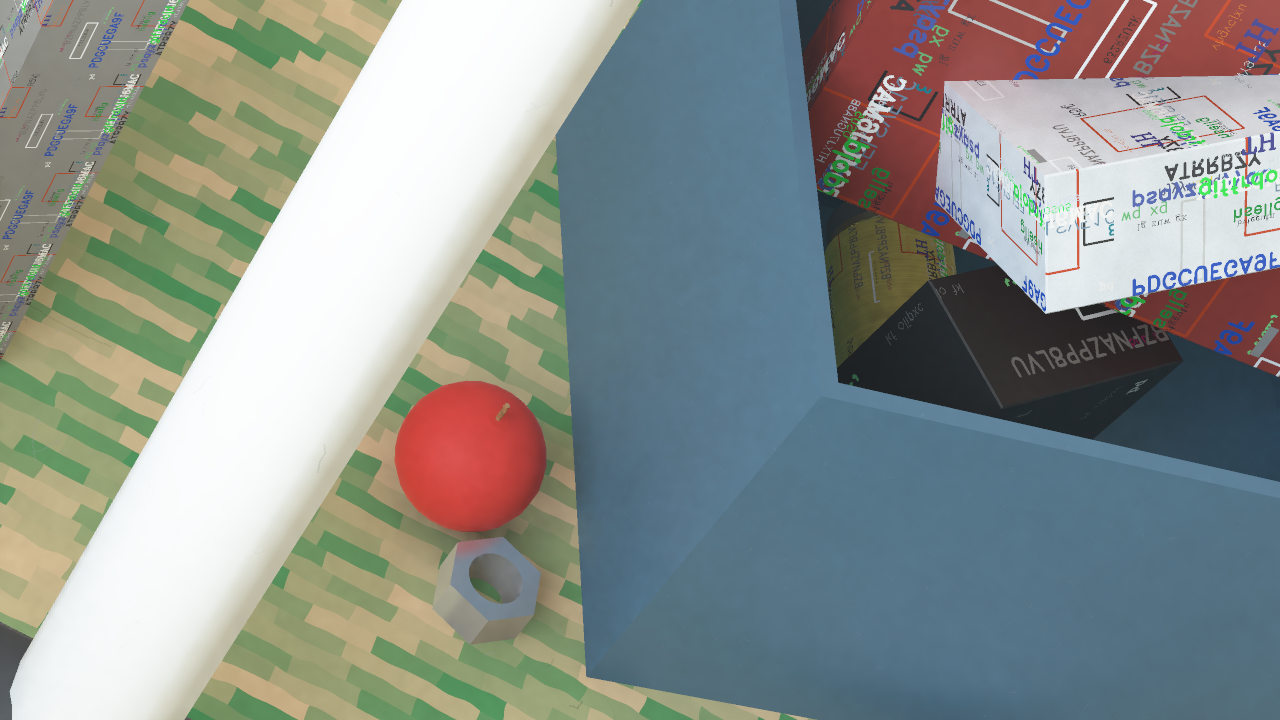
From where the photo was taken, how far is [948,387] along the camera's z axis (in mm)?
1525

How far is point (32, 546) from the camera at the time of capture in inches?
56.64

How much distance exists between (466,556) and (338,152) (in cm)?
50.2

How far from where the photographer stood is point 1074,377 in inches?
60.52

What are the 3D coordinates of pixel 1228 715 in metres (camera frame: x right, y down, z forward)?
(0.260, 0.157, 1.580)

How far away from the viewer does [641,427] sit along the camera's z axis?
4.991ft

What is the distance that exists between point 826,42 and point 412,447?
246 millimetres

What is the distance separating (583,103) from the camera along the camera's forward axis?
166.8 cm

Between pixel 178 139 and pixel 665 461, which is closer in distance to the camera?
pixel 665 461

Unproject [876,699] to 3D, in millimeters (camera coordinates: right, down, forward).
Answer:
(103, 147, 1551)

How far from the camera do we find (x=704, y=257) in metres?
1.496

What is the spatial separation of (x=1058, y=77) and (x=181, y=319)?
15.25 inches

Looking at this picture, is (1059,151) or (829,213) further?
(829,213)

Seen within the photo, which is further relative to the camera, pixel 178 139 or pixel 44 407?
pixel 178 139

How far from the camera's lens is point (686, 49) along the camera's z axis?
1.563m

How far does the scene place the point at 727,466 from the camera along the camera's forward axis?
1430 mm

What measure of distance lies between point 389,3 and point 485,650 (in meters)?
0.352
